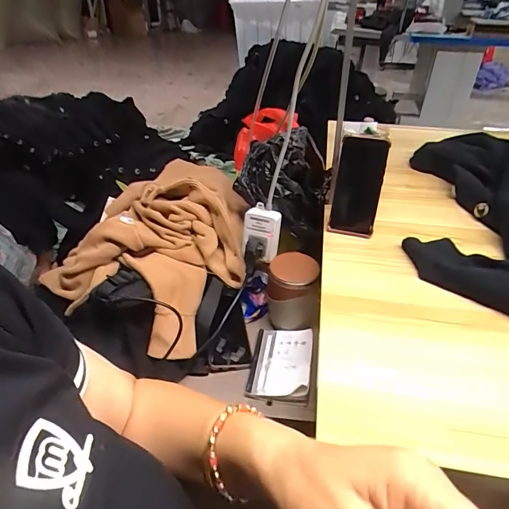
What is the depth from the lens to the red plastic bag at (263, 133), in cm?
99.3
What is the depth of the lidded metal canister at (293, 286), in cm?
69.8
